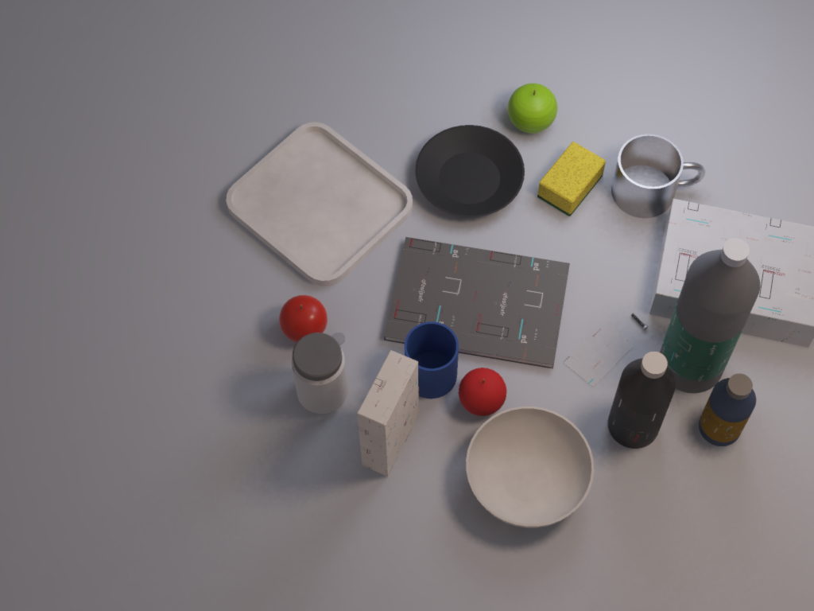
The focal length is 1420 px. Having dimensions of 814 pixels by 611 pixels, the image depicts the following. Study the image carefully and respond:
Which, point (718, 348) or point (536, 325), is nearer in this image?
point (718, 348)

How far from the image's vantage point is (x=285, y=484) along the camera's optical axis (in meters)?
1.836

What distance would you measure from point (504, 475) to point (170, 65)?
2.692ft

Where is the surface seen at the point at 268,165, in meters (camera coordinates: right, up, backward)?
(-0.202, 0.203, -2.059)

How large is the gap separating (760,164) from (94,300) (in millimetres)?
972

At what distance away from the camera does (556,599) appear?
69.43 inches

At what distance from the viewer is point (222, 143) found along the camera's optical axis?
6.829ft

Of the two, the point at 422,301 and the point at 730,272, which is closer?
the point at 730,272

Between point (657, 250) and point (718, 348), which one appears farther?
point (657, 250)

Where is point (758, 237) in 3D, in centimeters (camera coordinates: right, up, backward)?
(48.0, 9.3, -193.0)

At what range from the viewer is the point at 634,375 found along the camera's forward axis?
1729 millimetres

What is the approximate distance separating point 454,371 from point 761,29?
2.526ft

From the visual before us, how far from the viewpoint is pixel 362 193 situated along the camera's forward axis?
203.6cm

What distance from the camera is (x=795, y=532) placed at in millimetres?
1801

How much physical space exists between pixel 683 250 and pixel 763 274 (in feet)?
0.365

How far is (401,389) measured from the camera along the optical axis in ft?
5.603

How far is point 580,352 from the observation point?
6.297 feet
